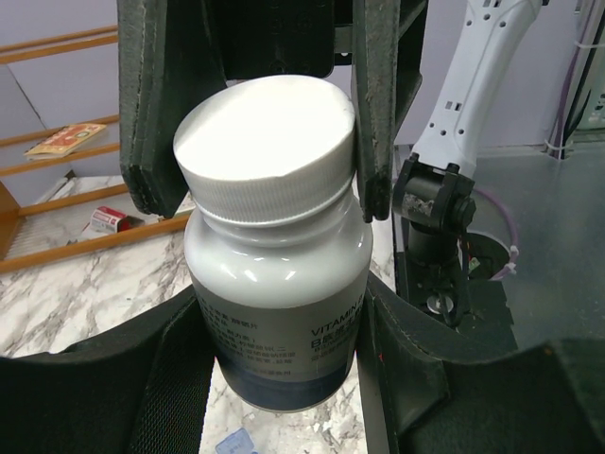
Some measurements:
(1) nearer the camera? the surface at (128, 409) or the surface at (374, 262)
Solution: The surface at (128, 409).
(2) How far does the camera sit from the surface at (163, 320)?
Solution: Around 91 millimetres.
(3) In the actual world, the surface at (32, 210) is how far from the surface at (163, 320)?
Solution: Around 797 millimetres.
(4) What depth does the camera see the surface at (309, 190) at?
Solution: Around 72 millimetres.
